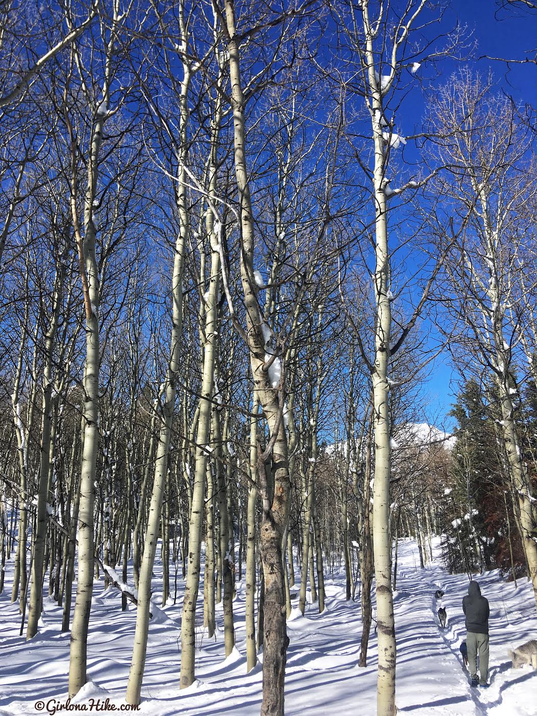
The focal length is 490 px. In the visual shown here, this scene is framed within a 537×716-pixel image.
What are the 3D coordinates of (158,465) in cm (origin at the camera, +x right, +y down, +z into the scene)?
(-126, 124, 558)

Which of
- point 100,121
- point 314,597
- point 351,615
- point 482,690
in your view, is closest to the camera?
point 100,121

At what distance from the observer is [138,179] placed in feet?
22.0

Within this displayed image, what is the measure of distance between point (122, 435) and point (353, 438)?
25.5ft

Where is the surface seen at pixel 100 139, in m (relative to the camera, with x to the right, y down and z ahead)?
(-1.87, -2.43, 5.40)

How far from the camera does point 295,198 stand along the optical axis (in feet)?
28.0

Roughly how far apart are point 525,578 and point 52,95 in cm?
2133

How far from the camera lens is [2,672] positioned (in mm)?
6375

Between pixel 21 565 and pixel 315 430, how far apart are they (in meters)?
7.82

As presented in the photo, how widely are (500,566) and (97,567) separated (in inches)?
659

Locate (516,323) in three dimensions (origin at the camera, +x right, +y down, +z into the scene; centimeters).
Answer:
(397, -56, 777)

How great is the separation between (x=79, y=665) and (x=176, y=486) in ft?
48.0

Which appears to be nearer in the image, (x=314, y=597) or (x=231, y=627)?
(x=231, y=627)

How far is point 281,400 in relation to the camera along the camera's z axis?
2.89 metres

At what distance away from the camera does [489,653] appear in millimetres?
7793

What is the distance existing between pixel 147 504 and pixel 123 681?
9.36 meters

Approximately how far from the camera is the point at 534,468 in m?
14.0

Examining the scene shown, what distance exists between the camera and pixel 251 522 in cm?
831

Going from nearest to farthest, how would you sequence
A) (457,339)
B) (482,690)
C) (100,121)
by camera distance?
(100,121), (482,690), (457,339)

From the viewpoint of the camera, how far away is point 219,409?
6129 millimetres

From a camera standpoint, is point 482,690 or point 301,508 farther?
point 301,508

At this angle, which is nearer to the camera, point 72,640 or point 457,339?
point 72,640

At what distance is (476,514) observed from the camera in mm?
25562
